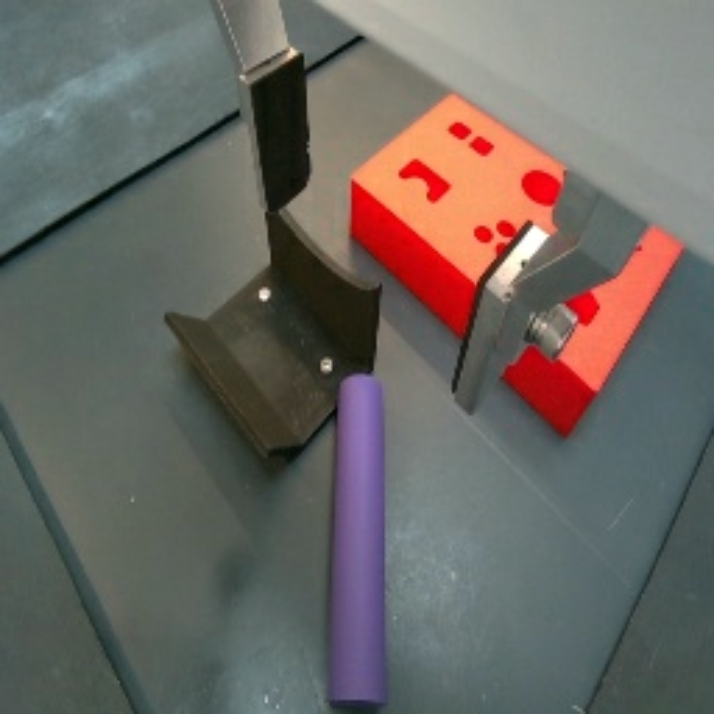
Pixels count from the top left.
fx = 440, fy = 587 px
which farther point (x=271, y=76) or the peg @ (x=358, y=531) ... peg @ (x=358, y=531)
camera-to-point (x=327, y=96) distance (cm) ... 51.3
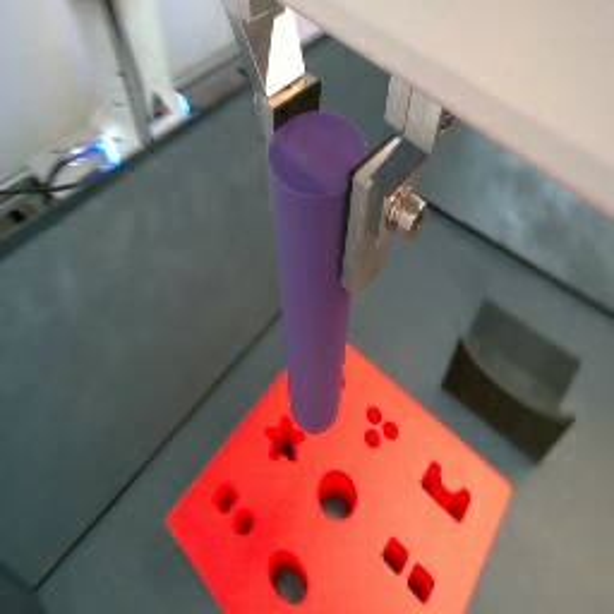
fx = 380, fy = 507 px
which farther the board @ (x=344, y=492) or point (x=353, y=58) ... point (x=353, y=58)
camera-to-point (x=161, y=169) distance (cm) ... 43.3
